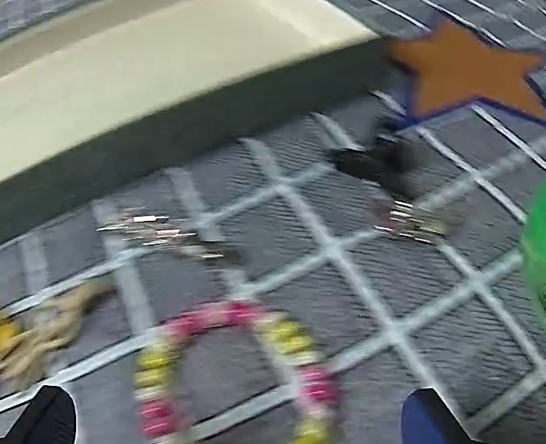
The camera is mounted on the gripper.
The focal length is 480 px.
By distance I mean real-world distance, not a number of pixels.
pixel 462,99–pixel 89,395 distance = 9.3 inches
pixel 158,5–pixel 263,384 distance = 13.1 inches
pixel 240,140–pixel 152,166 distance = 1.8 inches
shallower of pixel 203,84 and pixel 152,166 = Pixel 152,166
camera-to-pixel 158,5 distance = 14.6 inches
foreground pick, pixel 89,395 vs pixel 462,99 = Pixel 89,395
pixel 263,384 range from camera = 6.2 inches
